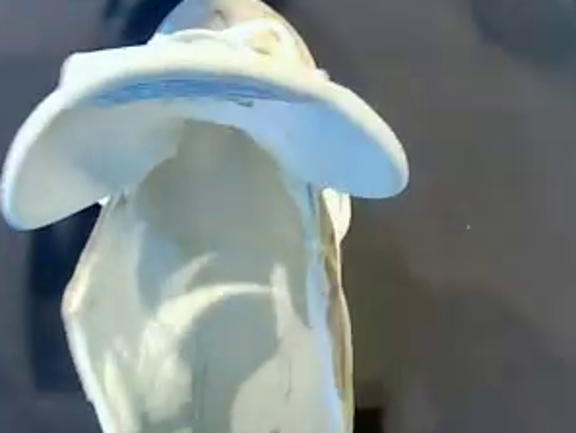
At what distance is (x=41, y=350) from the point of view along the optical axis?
19.7 cm

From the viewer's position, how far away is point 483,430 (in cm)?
19.9

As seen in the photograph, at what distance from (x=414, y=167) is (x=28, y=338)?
0.251m

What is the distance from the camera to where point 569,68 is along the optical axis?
0.891 feet

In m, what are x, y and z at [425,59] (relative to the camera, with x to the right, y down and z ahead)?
(0.093, -0.112, 0.258)

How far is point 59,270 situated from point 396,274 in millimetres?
193

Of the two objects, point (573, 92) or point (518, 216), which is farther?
point (573, 92)

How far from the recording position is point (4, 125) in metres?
0.232

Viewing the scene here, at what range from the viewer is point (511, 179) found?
239 mm

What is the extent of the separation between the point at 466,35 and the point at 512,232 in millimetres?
151

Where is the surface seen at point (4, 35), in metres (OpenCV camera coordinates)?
(-0.224, -0.163, 0.252)

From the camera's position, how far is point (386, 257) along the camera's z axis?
221mm

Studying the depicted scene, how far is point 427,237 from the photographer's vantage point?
0.225m

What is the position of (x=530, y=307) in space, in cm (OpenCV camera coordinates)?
(15.2, 4.9, 21.9)

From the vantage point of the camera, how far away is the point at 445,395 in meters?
0.203

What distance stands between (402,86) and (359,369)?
17.7 cm

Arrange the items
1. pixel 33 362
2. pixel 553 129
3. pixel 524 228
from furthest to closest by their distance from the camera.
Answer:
pixel 553 129 > pixel 524 228 > pixel 33 362

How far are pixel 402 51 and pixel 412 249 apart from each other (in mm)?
138

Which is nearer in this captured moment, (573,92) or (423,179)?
(423,179)

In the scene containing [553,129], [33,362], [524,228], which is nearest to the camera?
[33,362]

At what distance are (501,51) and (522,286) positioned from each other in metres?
0.178

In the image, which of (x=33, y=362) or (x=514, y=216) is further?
(x=514, y=216)

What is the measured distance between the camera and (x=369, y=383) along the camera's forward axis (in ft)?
0.667
